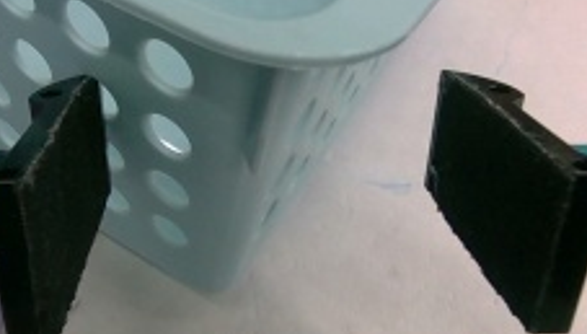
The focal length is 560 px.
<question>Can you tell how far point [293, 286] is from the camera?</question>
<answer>It's 15.2 centimetres away.</answer>
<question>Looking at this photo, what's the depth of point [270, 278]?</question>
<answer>Approximately 15.2 centimetres.</answer>
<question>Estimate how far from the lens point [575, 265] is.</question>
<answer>The depth is 8.4 centimetres.</answer>
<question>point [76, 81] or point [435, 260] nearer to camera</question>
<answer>Point [76, 81] sits closer.</answer>
